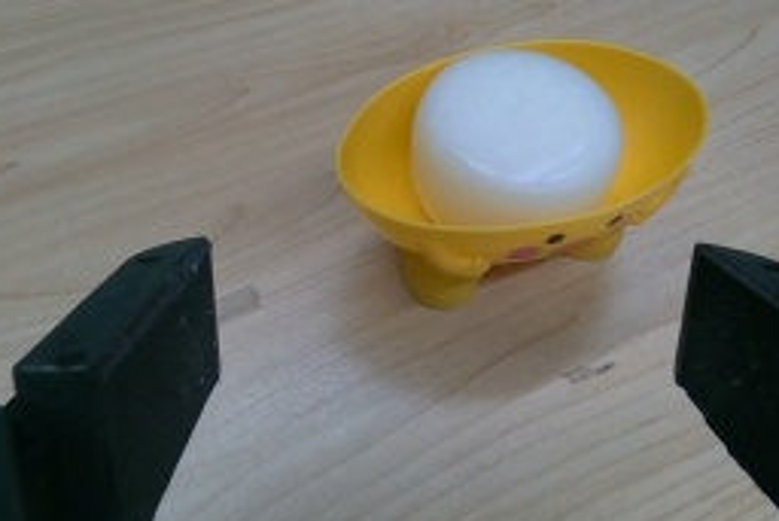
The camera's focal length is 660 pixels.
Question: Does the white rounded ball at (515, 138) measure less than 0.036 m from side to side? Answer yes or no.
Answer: no

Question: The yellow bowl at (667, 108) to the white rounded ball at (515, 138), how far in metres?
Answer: about 0.070 m

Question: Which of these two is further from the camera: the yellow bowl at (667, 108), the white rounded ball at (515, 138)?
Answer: the yellow bowl

